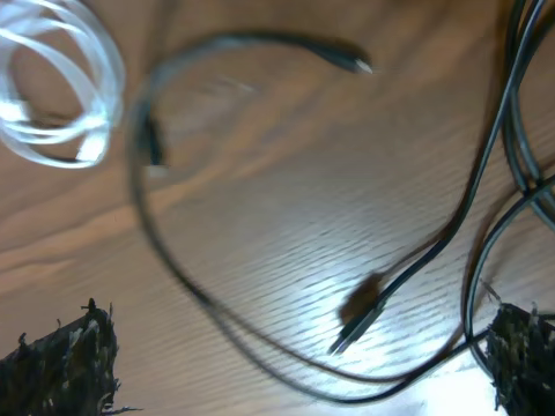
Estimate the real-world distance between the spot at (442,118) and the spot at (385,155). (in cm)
The Euclidean distance from the spot at (442,118) to the spot at (385,155) measures 3.4 cm.
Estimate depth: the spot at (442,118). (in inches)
The spot at (442,118) sits 7.5 in from the camera.
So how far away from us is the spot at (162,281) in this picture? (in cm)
The distance from the camera to the spot at (162,281) is 26.6 cm.
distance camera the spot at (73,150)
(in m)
Looking through the camera, the spot at (73,150) is about 0.257 m away.
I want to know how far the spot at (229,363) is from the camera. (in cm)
In this image, the depth of the spot at (229,363) is roughly 26.9 cm.
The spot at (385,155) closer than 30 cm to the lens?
yep
